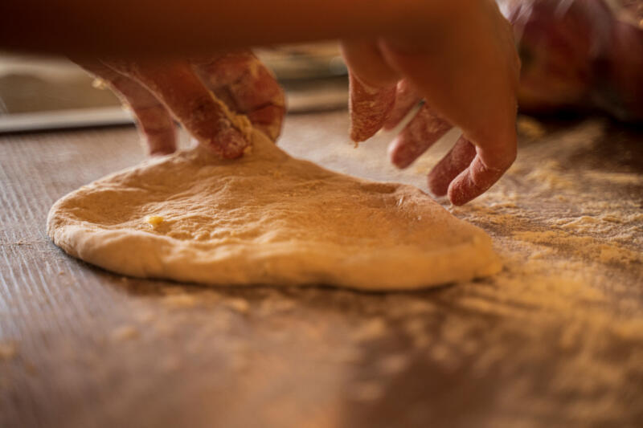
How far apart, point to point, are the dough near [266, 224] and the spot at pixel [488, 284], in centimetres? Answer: About 11.8 cm
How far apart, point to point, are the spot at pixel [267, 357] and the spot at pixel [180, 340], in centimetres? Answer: About 3.9 cm
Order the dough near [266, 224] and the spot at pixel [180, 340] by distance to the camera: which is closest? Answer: The spot at pixel [180, 340]
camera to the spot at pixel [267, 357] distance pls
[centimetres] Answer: About 27.0 cm
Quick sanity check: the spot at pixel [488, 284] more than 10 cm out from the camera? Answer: Yes
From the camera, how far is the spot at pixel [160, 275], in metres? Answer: About 0.312 m
